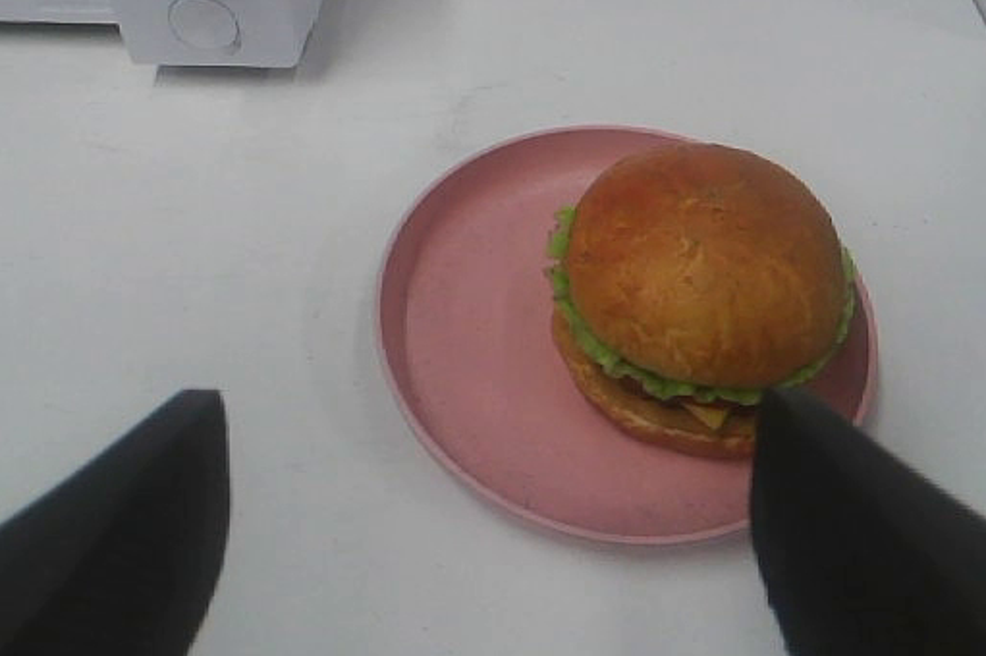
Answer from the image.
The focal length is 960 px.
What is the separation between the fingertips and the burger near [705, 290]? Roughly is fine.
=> ~22 cm
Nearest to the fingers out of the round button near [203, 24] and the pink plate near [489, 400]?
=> the pink plate
